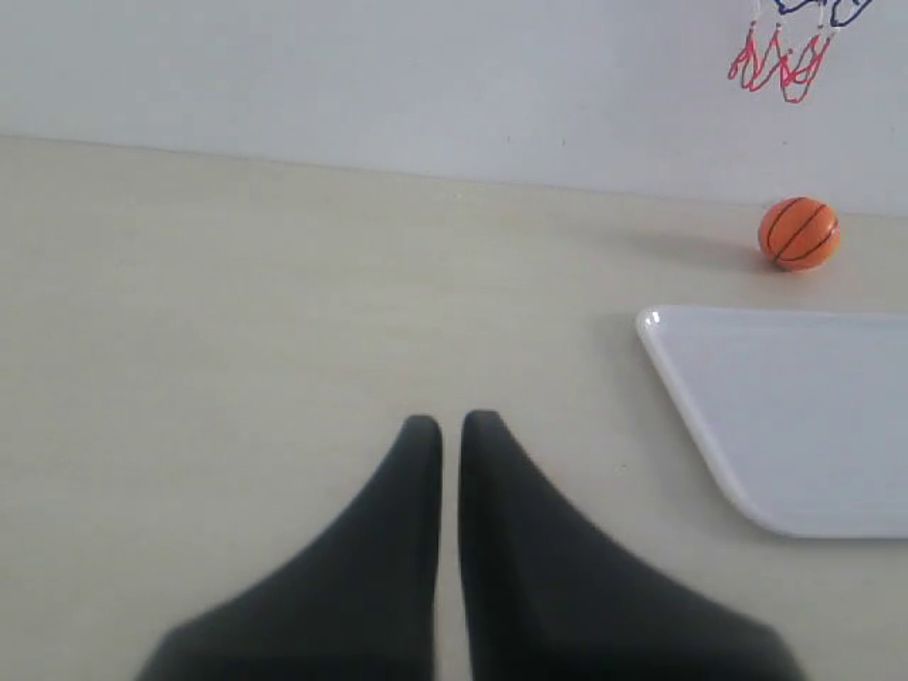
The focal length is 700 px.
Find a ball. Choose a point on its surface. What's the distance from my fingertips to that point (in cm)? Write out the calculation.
Where the fingertips would meet: at (461, 495), depth ≈ 12.0 cm
Ball: at (799, 231), depth ≈ 57.6 cm
Ahead = object depth − fingertip depth = 57.6 − 12.0 = 45.6 cm
Right of the fingertips ≈ 28.3 cm
Down from the fingertips ≈ -9.5 cm
Total distance = √(ahead² + right² + down²) = √(45.6² + 28.3² + (-9.5)²) = 54.5 cm
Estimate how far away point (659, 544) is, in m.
0.343
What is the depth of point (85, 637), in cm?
28.1
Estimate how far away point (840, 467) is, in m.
0.402
